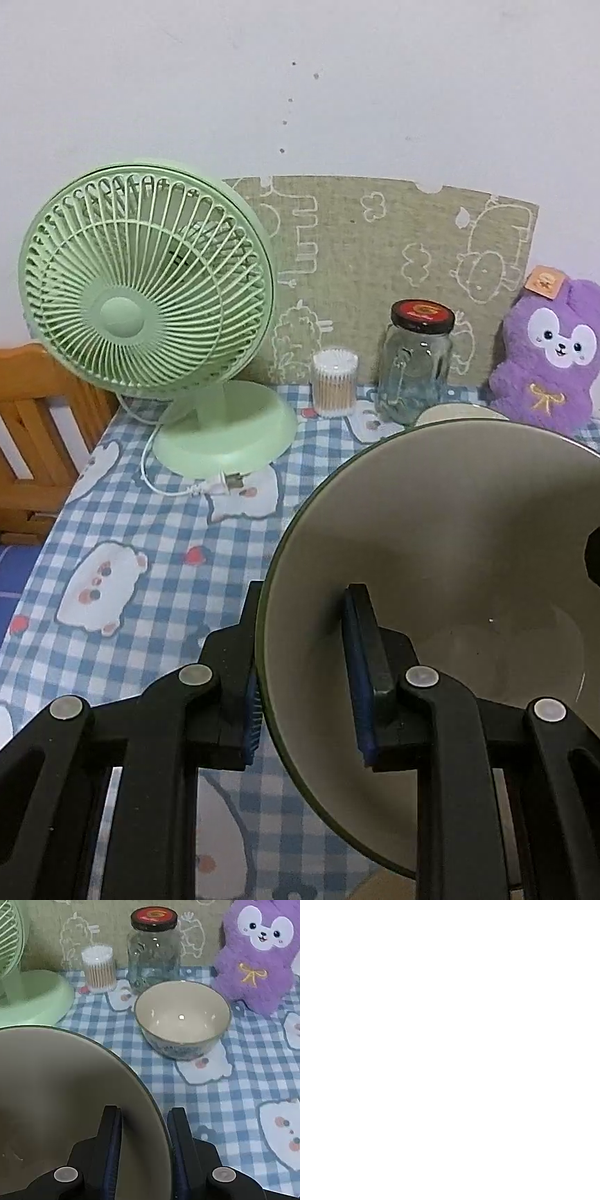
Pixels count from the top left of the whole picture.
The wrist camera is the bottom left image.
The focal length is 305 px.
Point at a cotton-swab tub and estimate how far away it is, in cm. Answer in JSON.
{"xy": [99, 968], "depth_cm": 48.5}
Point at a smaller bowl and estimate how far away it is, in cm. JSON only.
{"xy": [183, 1018], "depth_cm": 43.0}
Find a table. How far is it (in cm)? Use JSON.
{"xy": [268, 1087], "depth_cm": 37.9}
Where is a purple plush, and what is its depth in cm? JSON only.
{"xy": [260, 948], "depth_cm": 42.0}
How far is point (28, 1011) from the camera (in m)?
0.468
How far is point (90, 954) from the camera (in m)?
0.485
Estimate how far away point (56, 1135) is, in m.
0.141
